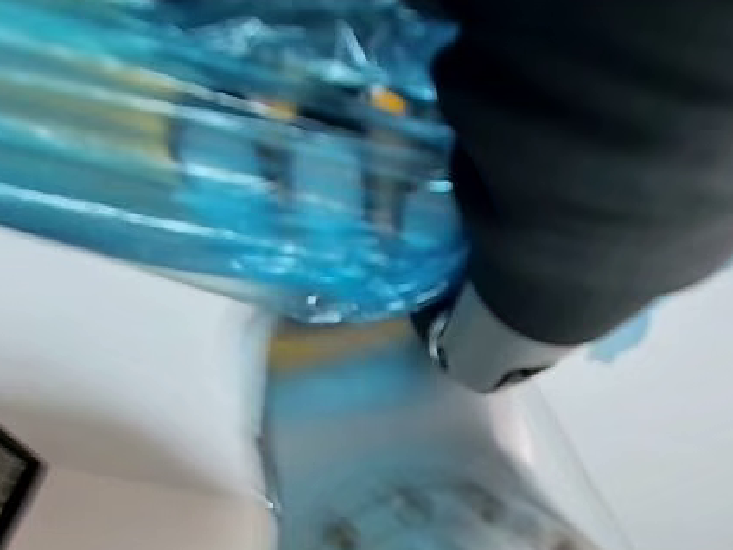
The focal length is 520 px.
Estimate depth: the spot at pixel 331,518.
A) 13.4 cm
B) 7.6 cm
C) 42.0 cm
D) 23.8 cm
A) 13.4 cm
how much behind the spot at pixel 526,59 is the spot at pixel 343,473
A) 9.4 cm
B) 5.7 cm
B) 5.7 cm
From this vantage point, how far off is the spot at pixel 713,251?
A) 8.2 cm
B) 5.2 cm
A) 8.2 cm
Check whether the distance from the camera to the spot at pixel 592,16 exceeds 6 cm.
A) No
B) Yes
B) Yes
